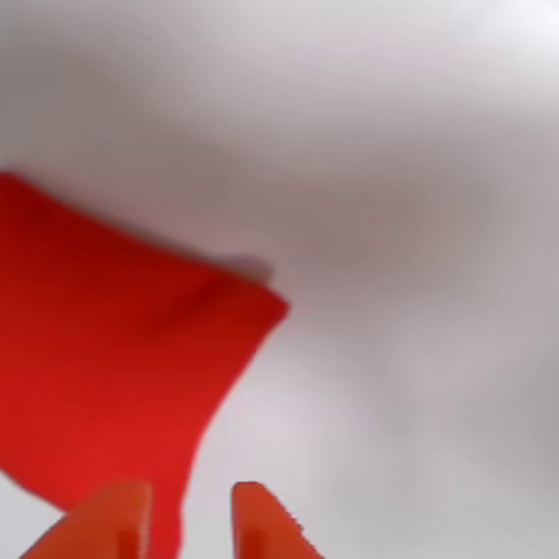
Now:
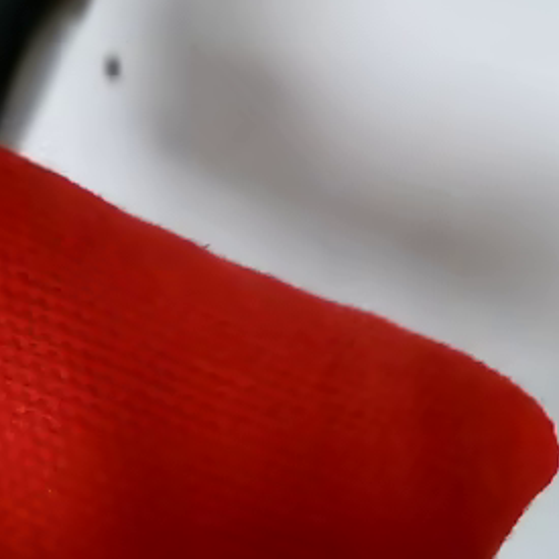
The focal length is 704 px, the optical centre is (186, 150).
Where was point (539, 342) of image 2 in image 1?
[484, 287]
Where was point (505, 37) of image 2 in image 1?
out of view
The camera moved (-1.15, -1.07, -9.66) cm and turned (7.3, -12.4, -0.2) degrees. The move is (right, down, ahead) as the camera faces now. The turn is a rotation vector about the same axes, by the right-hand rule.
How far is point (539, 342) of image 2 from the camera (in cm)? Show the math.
Same point in image 1: (484, 287)
Lens distortion: small
Corrected for the turn = (484, 287) rotated by (-7.3, 12.4, 0.2) degrees = (701, 410)
Shift in x = 701 − 539 = 162 px
Pixels from centre = 701 − 186 = 515 px
Depth = (focal length × move right − pixels from centre × move ahead) ÷ shift = (704 × (-1.15) − 515 × (-9.66)) ÷ 162 = (-809.6 − (-4974.9)) ÷ 162 = 4165.3 ÷ 162 = 25.7 cm
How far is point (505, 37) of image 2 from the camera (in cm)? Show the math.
Same point in image 1: out of view, so can't triangulate
Depth by eye ≈ 23.6 cm
